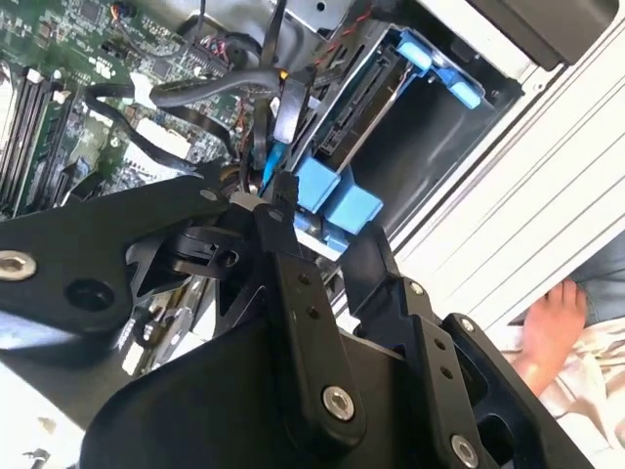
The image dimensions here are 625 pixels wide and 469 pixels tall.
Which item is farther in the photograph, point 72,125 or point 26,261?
point 72,125

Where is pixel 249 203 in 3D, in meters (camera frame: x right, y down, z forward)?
(-0.019, -0.009, 0.117)

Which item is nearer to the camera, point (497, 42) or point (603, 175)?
point (497, 42)

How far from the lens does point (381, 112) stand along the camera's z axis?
19.5 centimetres

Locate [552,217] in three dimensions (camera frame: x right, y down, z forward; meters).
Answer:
(0.254, -0.017, 0.404)

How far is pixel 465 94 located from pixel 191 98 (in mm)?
124

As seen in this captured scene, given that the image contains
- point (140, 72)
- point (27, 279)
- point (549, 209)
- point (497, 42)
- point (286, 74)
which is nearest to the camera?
point (27, 279)

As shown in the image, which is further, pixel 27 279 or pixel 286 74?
pixel 286 74

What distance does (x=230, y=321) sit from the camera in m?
0.101

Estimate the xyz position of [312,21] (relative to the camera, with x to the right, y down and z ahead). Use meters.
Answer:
(0.000, -0.121, 0.219)

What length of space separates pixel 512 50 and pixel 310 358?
0.534 feet

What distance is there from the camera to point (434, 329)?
0.099m

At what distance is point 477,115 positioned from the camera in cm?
20.7

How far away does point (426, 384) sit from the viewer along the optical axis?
80mm

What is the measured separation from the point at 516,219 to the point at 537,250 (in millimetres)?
54

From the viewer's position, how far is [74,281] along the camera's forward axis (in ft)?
0.211

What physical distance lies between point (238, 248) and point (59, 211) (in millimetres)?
42

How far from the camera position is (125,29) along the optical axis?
28.7 cm

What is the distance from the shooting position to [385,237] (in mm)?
146

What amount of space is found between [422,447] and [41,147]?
1.183 feet

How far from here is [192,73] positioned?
0.305 meters

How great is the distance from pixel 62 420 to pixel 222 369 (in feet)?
0.080

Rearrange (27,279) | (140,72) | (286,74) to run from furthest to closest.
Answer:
(140,72) > (286,74) > (27,279)
